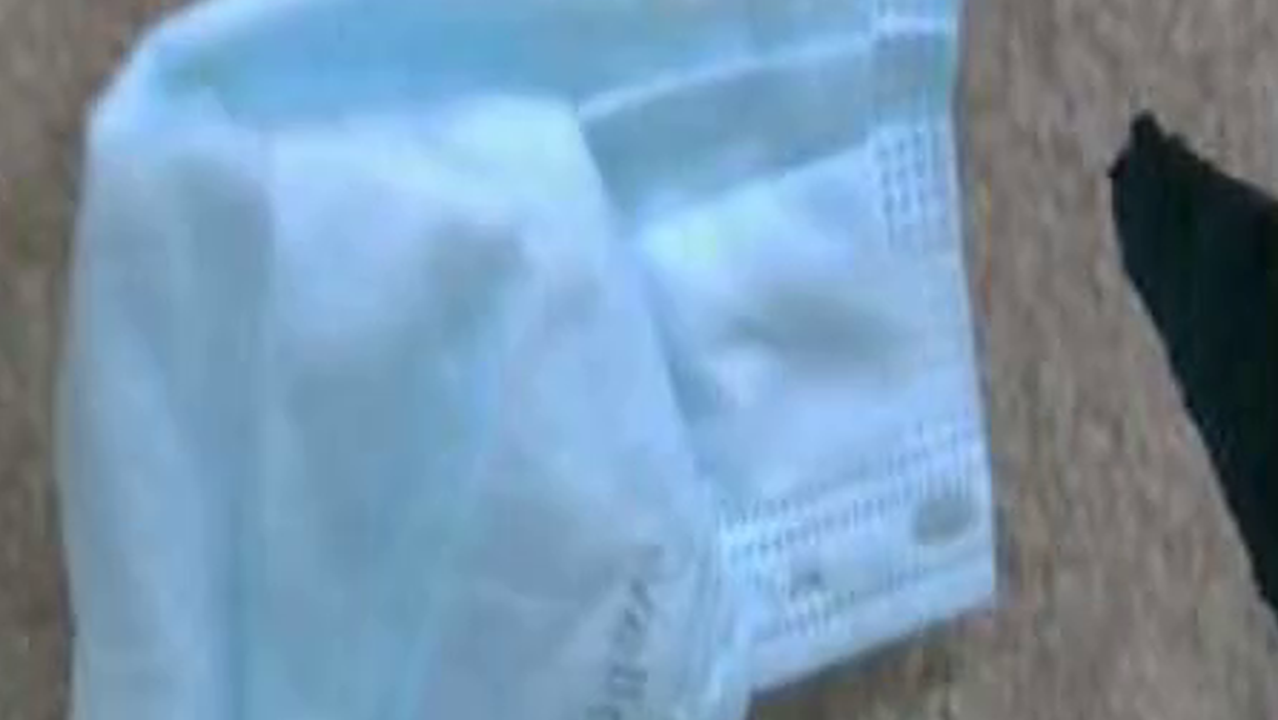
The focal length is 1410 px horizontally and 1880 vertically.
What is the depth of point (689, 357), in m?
0.160
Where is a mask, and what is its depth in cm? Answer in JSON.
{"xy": [528, 400], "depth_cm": 14.5}
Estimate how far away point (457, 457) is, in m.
0.145
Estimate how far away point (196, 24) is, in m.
0.146
